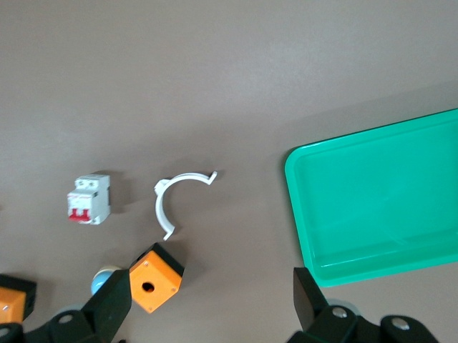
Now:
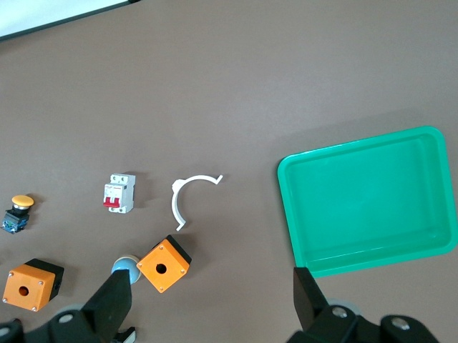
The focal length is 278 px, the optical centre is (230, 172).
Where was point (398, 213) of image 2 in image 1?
[427, 210]
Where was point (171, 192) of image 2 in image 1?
[154, 195]
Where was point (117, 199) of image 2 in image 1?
[85, 210]
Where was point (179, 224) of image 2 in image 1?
[167, 233]
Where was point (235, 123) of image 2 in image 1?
[230, 106]
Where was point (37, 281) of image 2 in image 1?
[2, 305]
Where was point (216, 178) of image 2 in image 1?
[209, 176]
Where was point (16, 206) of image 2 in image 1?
out of view
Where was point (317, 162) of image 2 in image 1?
[333, 153]
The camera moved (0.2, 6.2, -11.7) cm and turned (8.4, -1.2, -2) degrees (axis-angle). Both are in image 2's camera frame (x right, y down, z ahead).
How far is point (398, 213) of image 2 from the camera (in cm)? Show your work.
Same point in image 1: (427, 210)
Lens distortion: small
With the camera's turn undone = (427, 210) rotated by (-8.4, 1.2, 2) degrees = (441, 261)
Disparity in y = 261 - 213 = 48 px
Pixels from centre = 261 - 172 = 89 px
Depth = (focal length · move down - pixels from centre · move ahead) / disparity = (278 · 6.2 - 89 · (-11.7)) / 48 = (1723.6 - (-1041.3)) / 48 = 2764.9 / 48 = 57.6 cm
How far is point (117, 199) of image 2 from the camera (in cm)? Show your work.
Same point in image 1: (85, 210)
Lens distortion: small
With the camera's turn undone = (85, 210) rotated by (-8.4, 1.2, 2) degrees = (86, 247)
Disparity in y = 247 - 199 = 48 px
Pixels from centre = 247 - 172 = 75 px
Depth = (focal length · move down - pixels from centre · move ahead) / disparity = (278 · 6.2 - 75 · (-11.7)) / 48 = (1723.6 - (-877.5)) / 48 = 2601.1 / 48 = 54.2 cm
